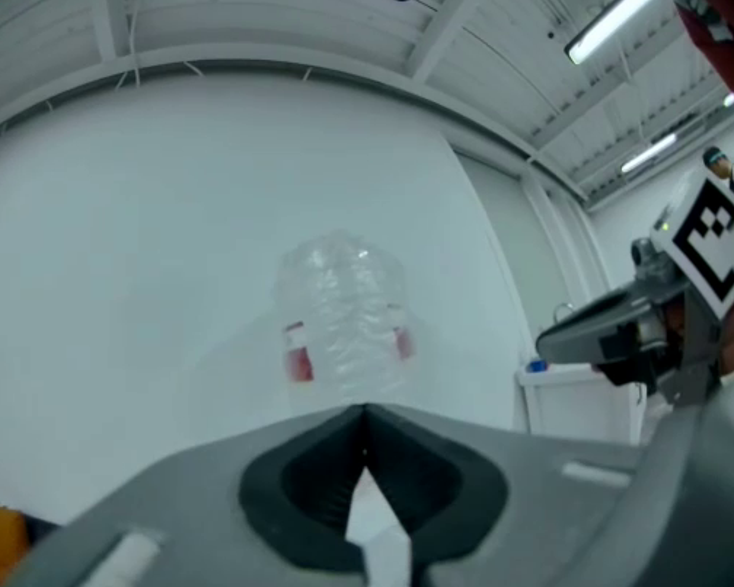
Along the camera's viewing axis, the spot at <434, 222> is 104.0 centimeters out.
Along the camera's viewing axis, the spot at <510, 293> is 112.2 centimeters out.
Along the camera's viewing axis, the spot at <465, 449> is 6.3 centimeters out.
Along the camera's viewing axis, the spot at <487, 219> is 125.8 centimeters out.
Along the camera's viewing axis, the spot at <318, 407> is 32.6 centimeters out.
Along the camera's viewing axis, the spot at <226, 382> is 49.7 centimeters out.
